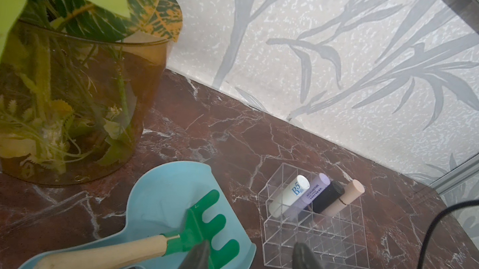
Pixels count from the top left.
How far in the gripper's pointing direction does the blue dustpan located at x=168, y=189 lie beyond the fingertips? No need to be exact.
149 millimeters.
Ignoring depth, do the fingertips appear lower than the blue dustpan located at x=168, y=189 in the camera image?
Yes.
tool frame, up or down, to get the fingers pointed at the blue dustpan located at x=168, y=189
Down.
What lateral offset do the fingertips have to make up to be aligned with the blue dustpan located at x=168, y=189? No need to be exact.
Left: 99 millimeters.
